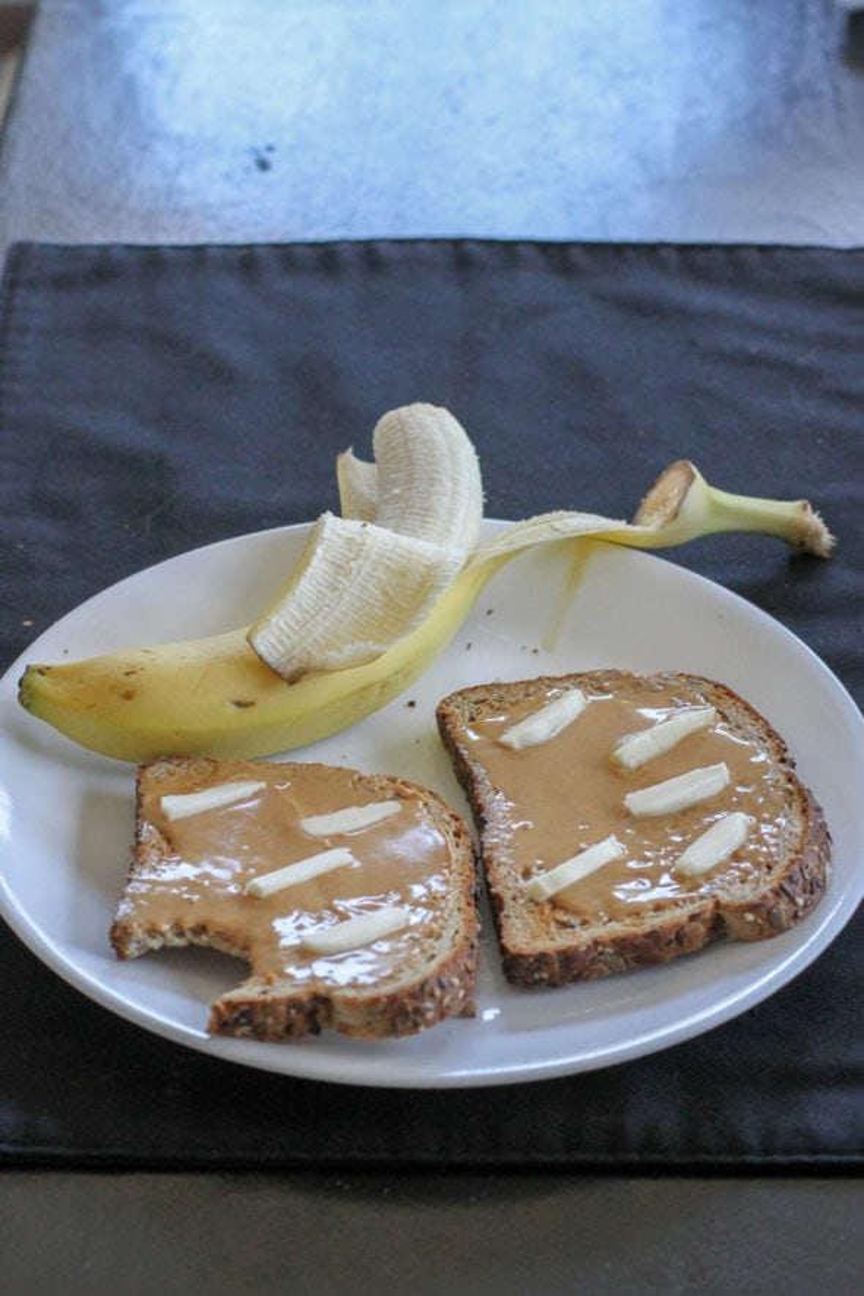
- teleop here, will the toast slice at (x=621, y=831) fit between the pads at 2.4 inches open?
- No
- Work out how long the banana stem at (x=674, y=519) is. (Unit: inches) Reply in plain English.
- 4.5 inches, roughly.
- From the image, estimate how long the banana at (x=336, y=700) really is. (Unit: inches) Reply in plain English.
- Roughly 8.7 inches at its longest.
- what depth is the banana at (x=336, y=700) at
(Unit: inches) Reply in plain English.
- About 25.0 inches.
- How far does the banana slice at (x=299, y=872) sit from the banana at (x=336, y=700) in inches? Reply in plain English.
- Best guess: 3.0 inches.
- Figure out the length of the banana slice at (x=299, y=872). (Unit: inches) Reply in plain English.
- Looks like 1.1 inches.
- For this image, determine the depth of the banana stem at (x=674, y=519). (Unit: inches) Reply in plain English.
- Close to 28.1 inches.
